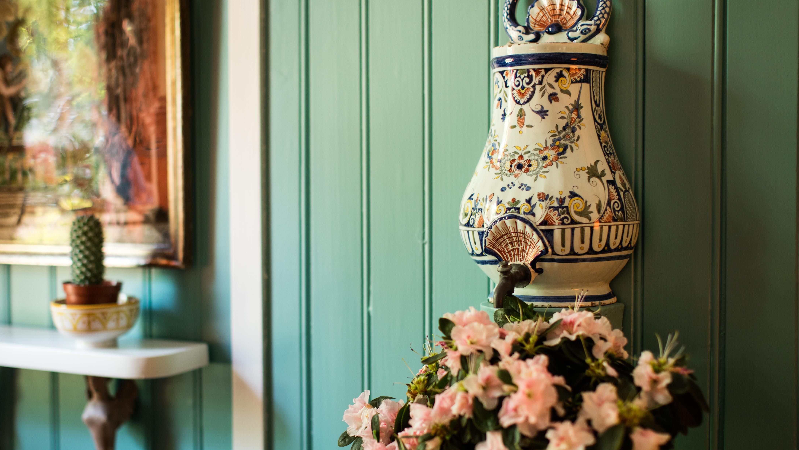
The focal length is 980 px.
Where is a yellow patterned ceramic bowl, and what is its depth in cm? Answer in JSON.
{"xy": [95, 321], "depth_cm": 131.6}
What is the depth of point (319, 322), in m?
1.294
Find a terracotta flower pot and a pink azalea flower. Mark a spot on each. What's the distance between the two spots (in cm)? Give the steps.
Terracotta flower pot: at (91, 293), depth ≈ 131.8 cm
Pink azalea flower: at (530, 396), depth ≈ 86.4 cm
Offset in the image plane ≈ 50.9 cm
Depth offset = 131.8 − 86.4 = 45.4 cm
Straight-line distance = √(offset in the image plane² + depth offset²) = √(50.9² + 45.4²) = 68.2 cm
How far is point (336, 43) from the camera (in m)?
1.271
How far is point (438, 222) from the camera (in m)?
1.227
